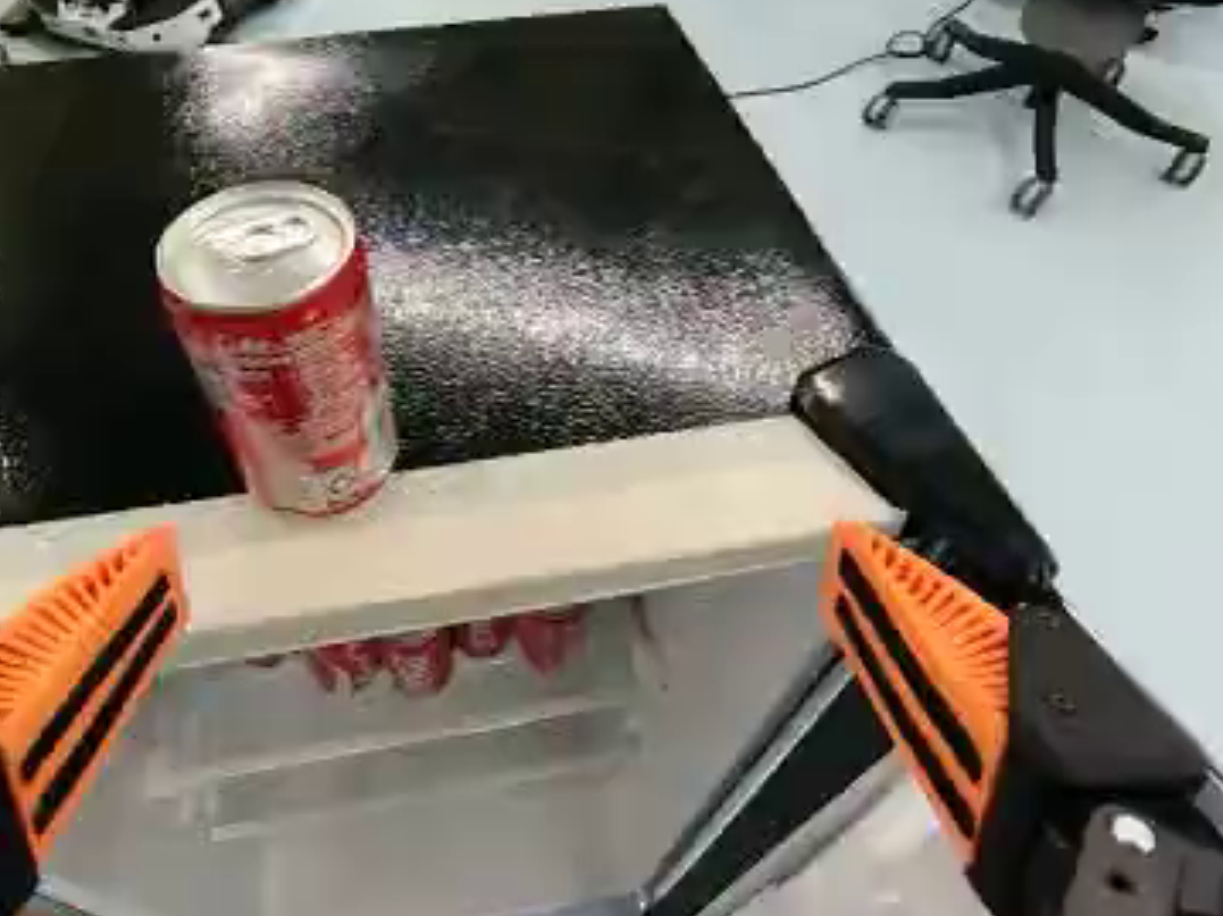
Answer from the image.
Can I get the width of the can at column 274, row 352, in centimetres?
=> 5.5 cm
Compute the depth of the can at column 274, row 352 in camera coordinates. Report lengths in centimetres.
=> 22.5 cm
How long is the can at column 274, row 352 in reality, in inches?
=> 4.3 in
